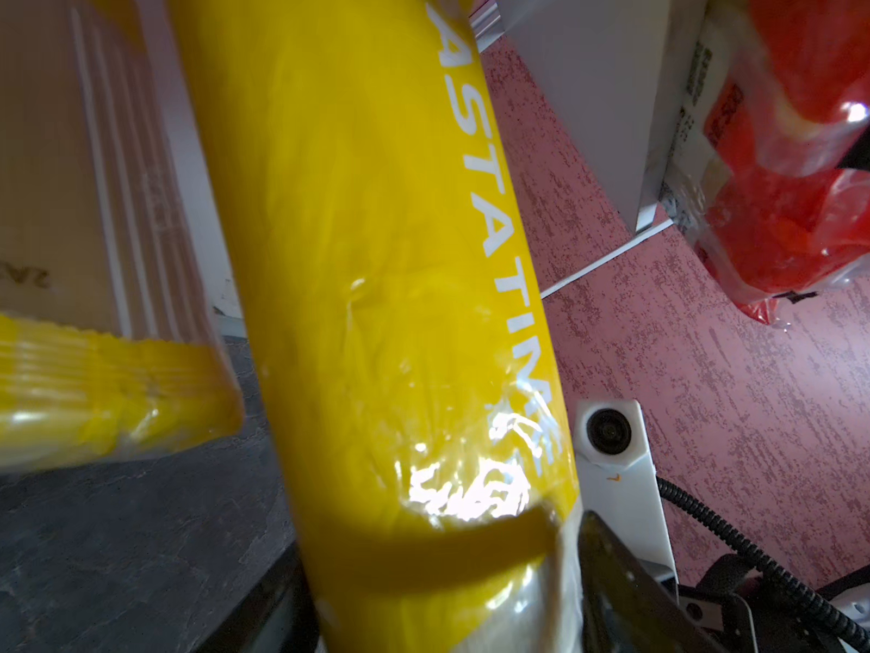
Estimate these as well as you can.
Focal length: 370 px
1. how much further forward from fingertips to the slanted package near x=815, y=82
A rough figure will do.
25 millimetres
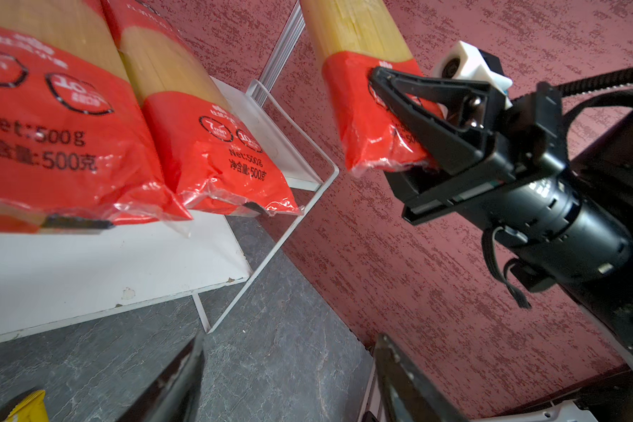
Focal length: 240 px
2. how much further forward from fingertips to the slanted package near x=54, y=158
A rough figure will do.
12 millimetres
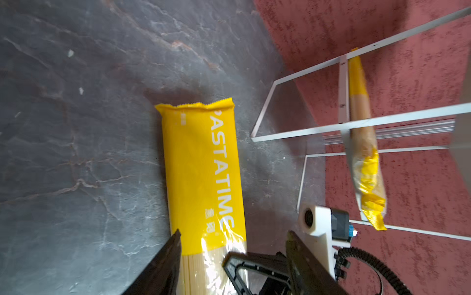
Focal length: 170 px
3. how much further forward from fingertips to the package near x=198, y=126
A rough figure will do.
105 millimetres
